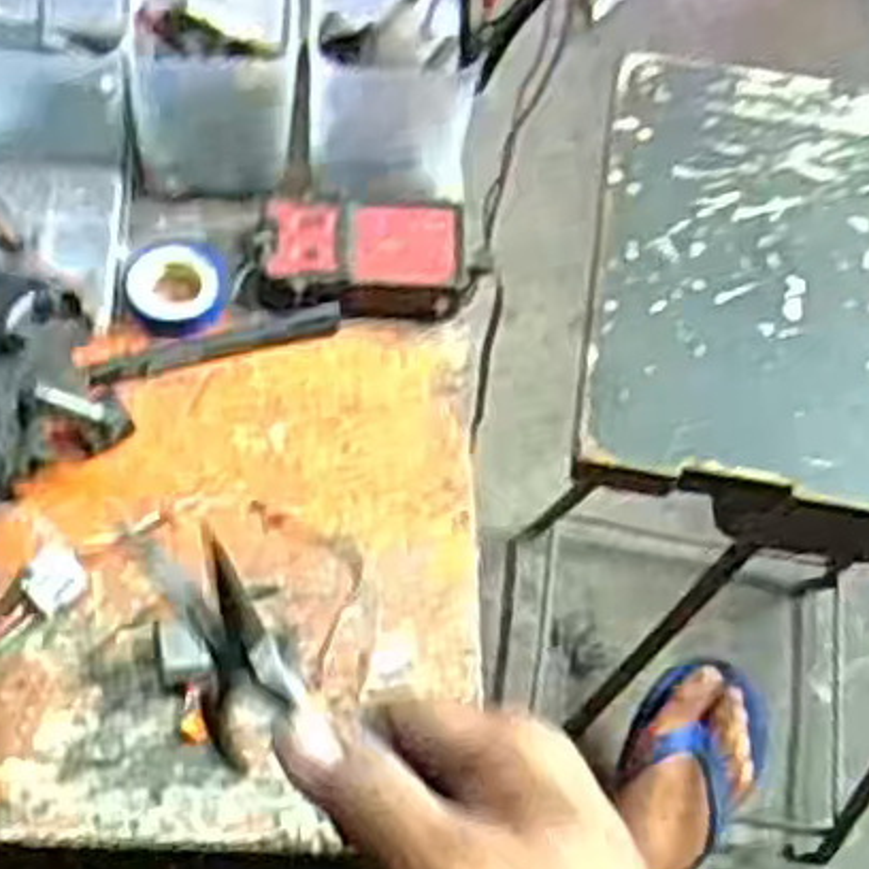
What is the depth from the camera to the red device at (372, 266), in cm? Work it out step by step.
Opposite edges: (254, 256), (466, 263)
Actual size parallel to the image plane: about 11.0 cm
Size in the image = sqrt((466 - 254)^2 + (263 - 256)^2) = 212 px
Focal length: about 1400 px
Depth = focal length * actual size / size in the image = 1400 * 11.0 / 212 = 72.6 cm
